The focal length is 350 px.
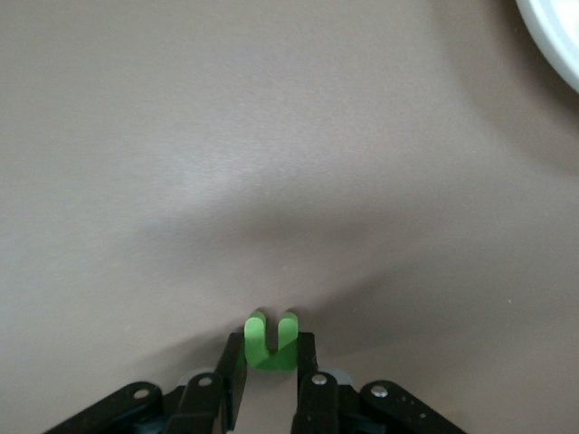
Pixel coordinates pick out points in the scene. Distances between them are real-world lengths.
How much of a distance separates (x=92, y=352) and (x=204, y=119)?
0.120 m

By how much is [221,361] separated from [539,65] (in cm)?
19.3

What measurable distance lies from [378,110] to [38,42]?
154mm

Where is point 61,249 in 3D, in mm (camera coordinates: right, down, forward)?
(-106, 13, 159)

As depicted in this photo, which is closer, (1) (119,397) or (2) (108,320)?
(1) (119,397)

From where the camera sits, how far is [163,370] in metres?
0.165

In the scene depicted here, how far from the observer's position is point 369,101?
0.160 meters

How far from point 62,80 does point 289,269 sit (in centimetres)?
13.2

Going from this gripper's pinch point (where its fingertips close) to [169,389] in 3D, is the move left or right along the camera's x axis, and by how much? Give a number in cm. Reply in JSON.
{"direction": "left", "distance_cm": 4.8}

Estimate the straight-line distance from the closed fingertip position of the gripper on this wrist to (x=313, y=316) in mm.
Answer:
26

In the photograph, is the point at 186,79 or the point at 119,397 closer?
the point at 119,397

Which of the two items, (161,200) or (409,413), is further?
(161,200)

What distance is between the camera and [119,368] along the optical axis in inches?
6.46

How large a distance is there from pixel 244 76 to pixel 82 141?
7.9 cm

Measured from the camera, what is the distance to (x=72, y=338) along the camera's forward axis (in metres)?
0.162

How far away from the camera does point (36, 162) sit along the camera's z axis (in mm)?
156

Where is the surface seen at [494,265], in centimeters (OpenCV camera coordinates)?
(9.7, 2.1, 16.8)

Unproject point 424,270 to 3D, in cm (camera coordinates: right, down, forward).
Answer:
(6.3, 2.4, 16.7)

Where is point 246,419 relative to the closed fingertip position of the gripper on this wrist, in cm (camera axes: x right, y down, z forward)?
(-1.2, 3.3, 0.4)

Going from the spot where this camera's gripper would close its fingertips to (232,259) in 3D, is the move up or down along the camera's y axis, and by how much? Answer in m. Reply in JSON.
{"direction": "up", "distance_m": 0.045}

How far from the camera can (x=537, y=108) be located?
6.44 inches

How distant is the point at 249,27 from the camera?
15.6 cm

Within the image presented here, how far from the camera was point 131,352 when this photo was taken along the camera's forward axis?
164 millimetres

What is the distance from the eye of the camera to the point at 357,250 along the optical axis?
0.165 metres
